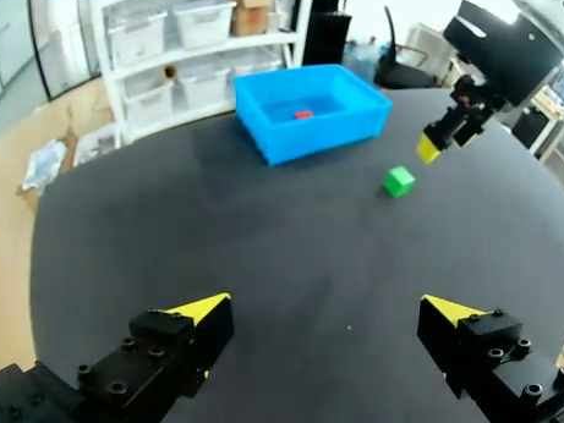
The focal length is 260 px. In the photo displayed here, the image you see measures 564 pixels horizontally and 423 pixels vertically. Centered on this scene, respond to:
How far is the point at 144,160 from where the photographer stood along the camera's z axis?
1.210 feet

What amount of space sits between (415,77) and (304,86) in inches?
49.67

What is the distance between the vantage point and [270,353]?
0.227 meters

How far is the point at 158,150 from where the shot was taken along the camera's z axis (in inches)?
15.08

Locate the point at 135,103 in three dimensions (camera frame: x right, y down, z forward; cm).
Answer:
(-84.8, -58.1, 118.8)

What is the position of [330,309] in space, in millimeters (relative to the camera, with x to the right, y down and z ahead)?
(49, 104, 255)

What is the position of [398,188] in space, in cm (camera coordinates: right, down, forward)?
(16.4, -3.2, 34.0)

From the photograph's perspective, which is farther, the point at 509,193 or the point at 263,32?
the point at 263,32

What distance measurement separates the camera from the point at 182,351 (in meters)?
0.071

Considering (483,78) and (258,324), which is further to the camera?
(258,324)

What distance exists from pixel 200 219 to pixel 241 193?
0.215 feet

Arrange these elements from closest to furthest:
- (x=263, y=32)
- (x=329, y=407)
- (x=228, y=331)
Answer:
1. (x=228, y=331)
2. (x=329, y=407)
3. (x=263, y=32)

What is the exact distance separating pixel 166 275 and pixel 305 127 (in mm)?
260

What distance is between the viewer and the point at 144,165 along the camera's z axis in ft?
1.188

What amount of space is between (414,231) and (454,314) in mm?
268

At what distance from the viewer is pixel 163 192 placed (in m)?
0.335

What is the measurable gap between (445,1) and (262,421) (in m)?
3.393

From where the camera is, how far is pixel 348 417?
0.186m

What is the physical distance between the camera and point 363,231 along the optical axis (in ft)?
1.029

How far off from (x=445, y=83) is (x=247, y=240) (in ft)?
6.198

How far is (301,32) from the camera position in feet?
4.134

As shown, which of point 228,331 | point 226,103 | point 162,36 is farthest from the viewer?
point 226,103

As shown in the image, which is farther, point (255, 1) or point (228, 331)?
point (255, 1)
